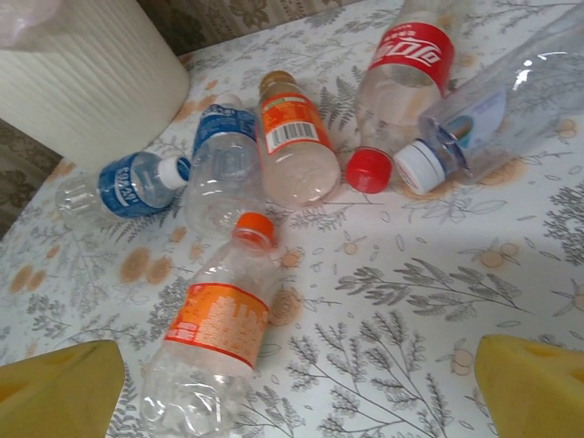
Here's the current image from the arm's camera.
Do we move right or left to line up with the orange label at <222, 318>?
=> Left.
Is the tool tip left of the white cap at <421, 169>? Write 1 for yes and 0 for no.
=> 1
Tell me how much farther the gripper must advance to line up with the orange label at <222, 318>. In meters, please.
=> 0.099 m.
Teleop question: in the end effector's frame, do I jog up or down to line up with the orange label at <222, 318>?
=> Down.
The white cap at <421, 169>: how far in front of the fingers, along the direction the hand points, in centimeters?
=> 14.1 cm.
